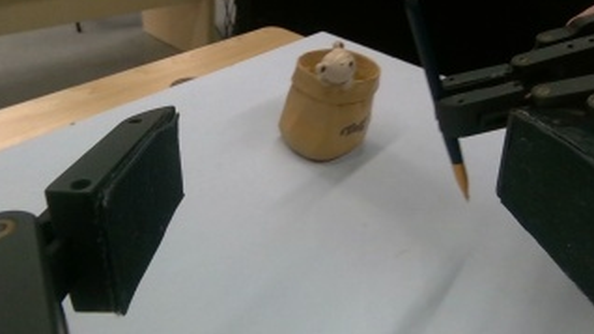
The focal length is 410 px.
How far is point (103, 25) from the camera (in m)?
2.330
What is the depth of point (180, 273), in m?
0.252
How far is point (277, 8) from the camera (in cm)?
146.9
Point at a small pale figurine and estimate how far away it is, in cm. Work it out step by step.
Location: (335, 69)
Edges: (327, 83), (351, 52)
Size in pixels = √((351 − 327)² + (83 − 52)²) = 39 px
Real size ≈ 3.0 cm
Depth = focal length × real size ÷ size in pixels = 410 × 3.0 ÷ 39 = 31.5 cm
